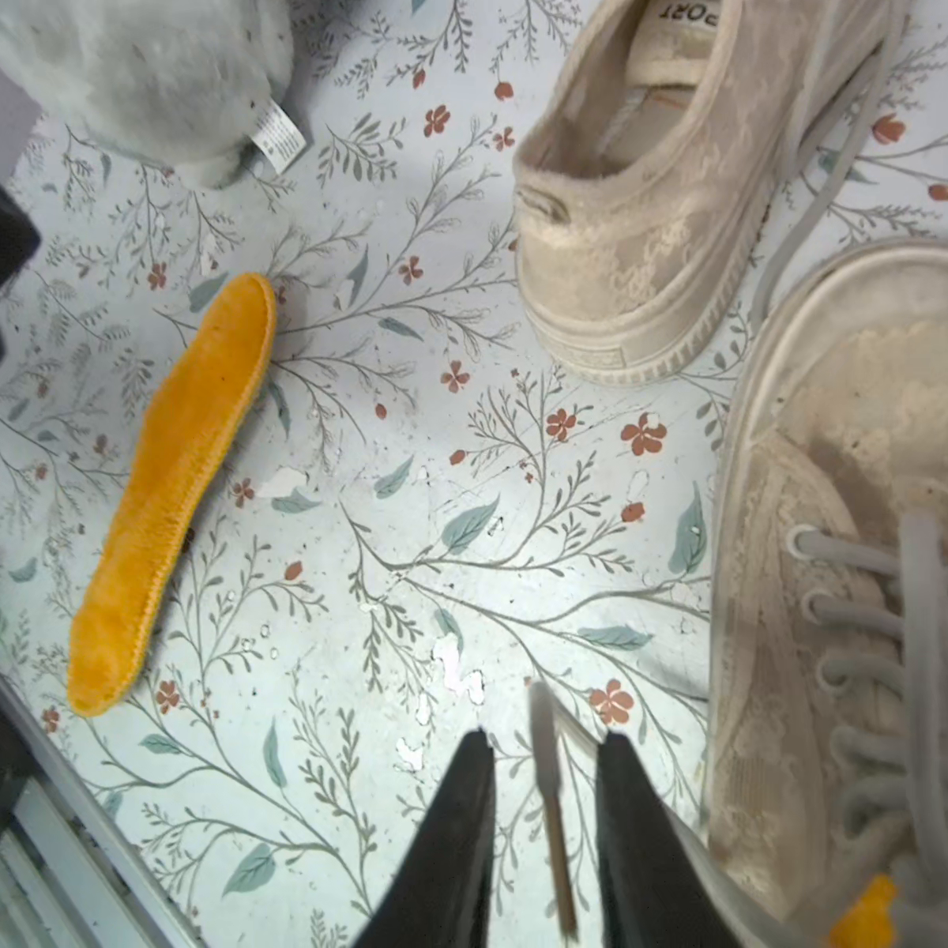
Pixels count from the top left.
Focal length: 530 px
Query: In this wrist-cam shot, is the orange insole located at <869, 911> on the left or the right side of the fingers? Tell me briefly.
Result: Horizontally, the orange insole located at <869, 911> is offset from the gripper to the right.
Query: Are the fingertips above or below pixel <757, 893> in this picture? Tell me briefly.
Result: In the picture, the fingertips are above pixel <757, 893>.
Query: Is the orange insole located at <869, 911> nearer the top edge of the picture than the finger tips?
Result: No.
